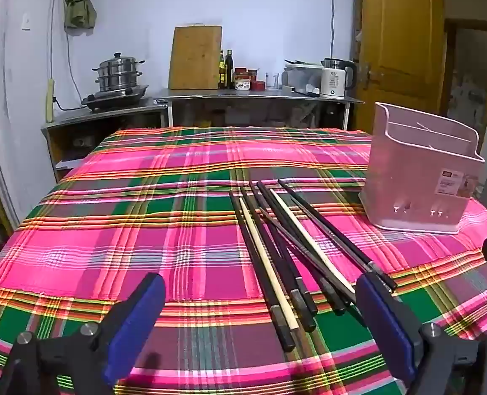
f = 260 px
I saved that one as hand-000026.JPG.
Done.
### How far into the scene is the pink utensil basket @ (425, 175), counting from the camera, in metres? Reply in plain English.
It's about 0.24 metres away.

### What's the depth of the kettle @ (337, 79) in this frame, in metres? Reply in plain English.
It's roughly 1.27 metres from the lens.

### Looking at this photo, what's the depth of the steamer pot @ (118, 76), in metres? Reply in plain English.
Somewhere near 1.19 metres.

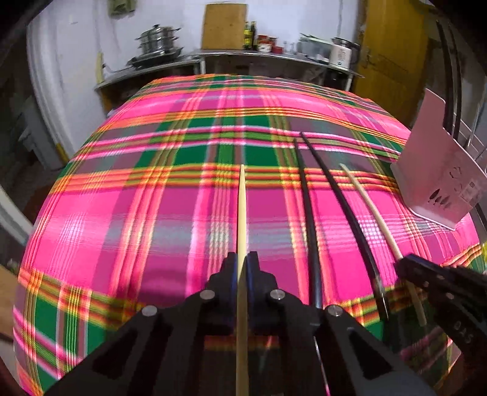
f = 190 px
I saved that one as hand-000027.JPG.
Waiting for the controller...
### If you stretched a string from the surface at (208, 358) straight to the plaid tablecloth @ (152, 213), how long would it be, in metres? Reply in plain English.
Straight line: 0.12 metres.

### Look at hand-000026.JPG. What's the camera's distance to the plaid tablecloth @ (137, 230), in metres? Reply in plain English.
Around 0.27 metres.

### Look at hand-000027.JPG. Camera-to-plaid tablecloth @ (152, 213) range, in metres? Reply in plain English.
0.15 metres from the camera.

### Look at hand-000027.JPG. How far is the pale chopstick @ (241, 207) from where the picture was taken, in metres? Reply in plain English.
Approximately 0.15 metres.

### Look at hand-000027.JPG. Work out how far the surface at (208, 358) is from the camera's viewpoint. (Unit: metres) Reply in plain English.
0.09 metres from the camera.

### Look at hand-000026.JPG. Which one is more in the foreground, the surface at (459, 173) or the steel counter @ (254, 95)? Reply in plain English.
The surface at (459, 173) is closer.

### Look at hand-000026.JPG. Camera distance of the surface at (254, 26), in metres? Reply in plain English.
I'd say 1.45 metres.

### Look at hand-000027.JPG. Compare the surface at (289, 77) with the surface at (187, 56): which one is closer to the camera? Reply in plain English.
The surface at (187, 56) is closest.

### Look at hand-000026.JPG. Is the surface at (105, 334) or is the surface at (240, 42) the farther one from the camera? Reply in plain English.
The surface at (240, 42) sits farther back.

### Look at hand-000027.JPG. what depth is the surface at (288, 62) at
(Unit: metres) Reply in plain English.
I'd say 1.10 metres.

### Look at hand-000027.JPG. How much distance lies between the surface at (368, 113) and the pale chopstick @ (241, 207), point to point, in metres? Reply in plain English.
Roughly 0.43 metres in a straight line.

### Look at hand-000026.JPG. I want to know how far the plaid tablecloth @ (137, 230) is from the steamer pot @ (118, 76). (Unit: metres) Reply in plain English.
1.28 metres or so.

